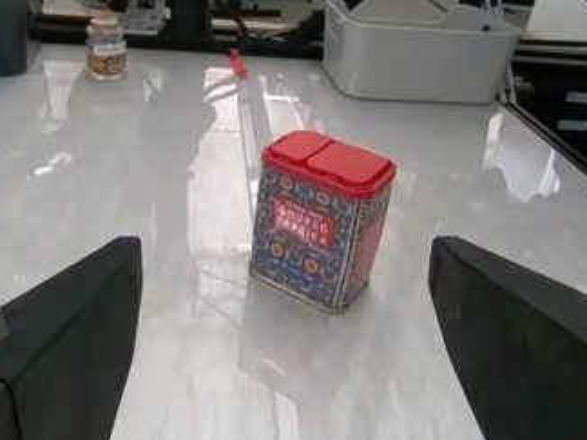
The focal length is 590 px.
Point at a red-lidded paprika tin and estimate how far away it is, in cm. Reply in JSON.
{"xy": [325, 187], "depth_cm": 30.2}
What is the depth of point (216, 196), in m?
0.435
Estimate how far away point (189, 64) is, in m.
0.695
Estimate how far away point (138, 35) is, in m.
0.724
